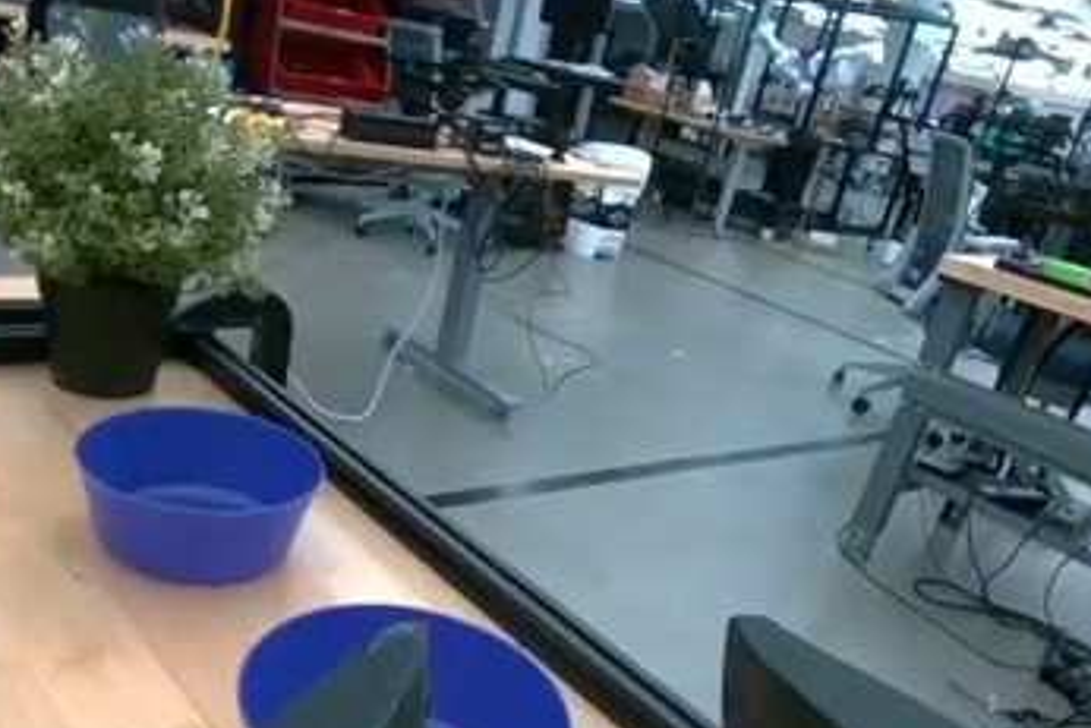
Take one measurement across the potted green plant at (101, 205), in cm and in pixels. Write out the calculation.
True span ~ 15.1 cm
Opposite edges: (14, 252), (247, 127)
Apparent span = sqrt((247 - 14)**2 + (252 - 127)**2) = 264 px
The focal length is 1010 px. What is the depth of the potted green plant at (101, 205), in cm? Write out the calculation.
Depth = focal length * true span / apparent span = 1010 * 15.1 / 264 = 57.8 cm
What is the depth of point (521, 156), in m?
2.92
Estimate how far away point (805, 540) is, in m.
2.85
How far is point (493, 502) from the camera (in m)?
2.64
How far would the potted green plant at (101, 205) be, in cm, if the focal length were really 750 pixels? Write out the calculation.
Depth = focal length * true span / apparent span = 750 * 15.1 / 264 = 42.9 cm
